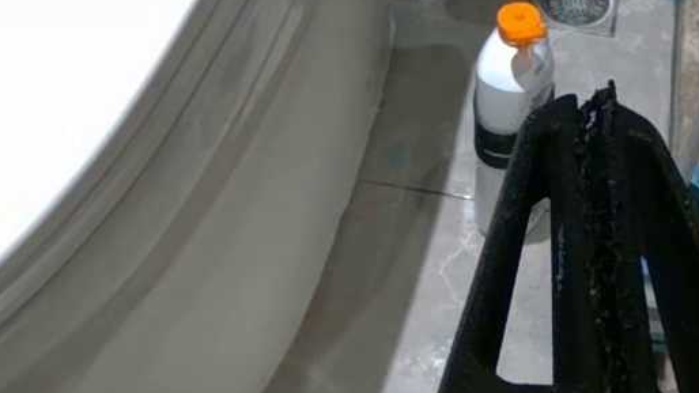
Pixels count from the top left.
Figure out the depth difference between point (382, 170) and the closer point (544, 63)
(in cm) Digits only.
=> 24.0
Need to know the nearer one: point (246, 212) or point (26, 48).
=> point (26, 48)
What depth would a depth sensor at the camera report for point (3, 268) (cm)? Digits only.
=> 35.8
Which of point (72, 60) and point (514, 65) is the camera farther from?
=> point (514, 65)
